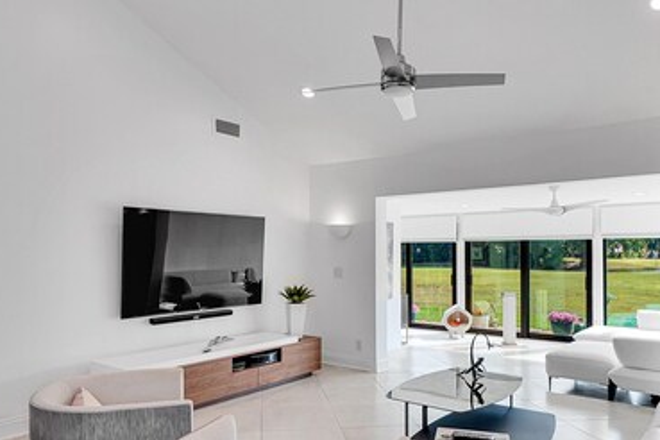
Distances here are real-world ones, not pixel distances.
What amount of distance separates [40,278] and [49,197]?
712mm

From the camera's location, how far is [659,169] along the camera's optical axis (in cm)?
473

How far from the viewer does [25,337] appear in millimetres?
3973

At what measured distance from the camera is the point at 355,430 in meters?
4.10

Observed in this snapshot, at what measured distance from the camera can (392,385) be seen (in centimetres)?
560

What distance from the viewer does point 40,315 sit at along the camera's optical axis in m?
4.08

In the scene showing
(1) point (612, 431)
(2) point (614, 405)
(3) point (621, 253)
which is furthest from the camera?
(3) point (621, 253)

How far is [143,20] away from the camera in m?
5.08

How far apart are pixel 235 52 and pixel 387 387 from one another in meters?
4.07

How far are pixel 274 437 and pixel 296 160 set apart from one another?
156 inches

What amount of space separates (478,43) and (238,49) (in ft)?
7.76

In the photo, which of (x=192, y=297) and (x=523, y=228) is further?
(x=523, y=228)

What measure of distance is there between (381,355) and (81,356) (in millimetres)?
3652

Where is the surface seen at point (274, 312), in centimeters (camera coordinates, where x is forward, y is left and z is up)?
(634, 75, -125)

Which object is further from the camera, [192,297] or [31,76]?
[192,297]

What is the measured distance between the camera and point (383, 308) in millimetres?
6411

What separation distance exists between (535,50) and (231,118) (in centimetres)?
341

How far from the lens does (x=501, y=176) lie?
5589 millimetres

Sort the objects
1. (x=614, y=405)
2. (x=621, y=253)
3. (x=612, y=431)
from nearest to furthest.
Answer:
1. (x=612, y=431)
2. (x=614, y=405)
3. (x=621, y=253)

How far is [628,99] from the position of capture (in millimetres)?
4626

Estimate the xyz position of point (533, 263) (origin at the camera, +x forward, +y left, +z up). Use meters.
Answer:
(9.16, -3.83, -0.86)

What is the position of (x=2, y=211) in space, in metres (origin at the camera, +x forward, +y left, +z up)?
(3.91, 2.70, 0.06)
